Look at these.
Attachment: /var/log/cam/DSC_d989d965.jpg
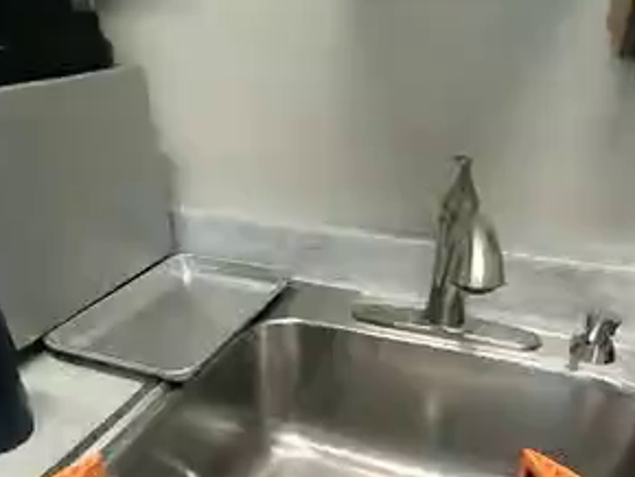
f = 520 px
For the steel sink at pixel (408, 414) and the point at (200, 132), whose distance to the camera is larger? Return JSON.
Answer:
{"answer": "point at (200, 132)"}
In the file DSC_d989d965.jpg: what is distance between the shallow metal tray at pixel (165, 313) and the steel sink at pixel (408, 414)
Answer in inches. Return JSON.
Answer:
{"answer_in": 15.5}
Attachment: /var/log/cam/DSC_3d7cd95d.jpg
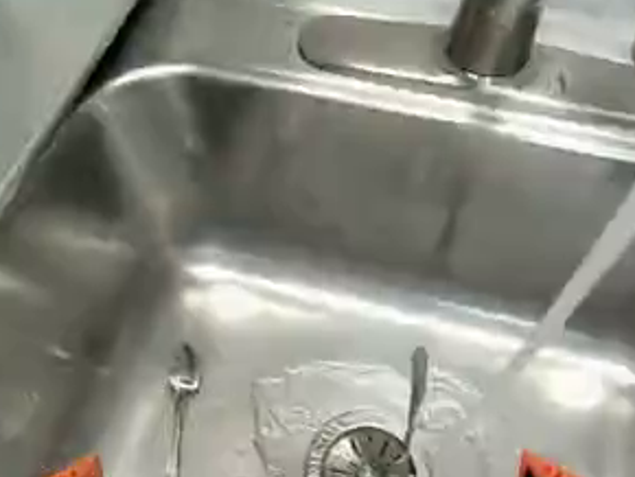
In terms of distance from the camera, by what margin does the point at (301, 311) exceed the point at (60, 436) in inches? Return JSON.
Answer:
{"answer_in": 4.5}
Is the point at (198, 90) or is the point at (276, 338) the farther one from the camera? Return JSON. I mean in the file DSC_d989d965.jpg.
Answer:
{"answer": "point at (198, 90)"}
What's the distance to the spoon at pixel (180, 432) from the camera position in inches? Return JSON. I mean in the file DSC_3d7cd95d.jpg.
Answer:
{"answer_in": 18.1}
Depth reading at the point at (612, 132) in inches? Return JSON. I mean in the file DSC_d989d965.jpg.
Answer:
{"answer_in": 27.3}
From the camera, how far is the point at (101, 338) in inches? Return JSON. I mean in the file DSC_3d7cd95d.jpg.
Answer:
{"answer_in": 17.5}
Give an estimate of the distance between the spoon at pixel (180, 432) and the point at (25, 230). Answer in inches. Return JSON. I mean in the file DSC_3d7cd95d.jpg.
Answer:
{"answer_in": 8.9}
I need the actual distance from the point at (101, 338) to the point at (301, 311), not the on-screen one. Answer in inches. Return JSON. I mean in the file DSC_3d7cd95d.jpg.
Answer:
{"answer_in": 7.4}
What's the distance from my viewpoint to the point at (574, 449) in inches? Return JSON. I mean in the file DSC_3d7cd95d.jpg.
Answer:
{"answer_in": 17.5}
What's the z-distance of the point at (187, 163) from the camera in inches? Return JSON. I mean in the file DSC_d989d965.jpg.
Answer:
{"answer_in": 36.9}
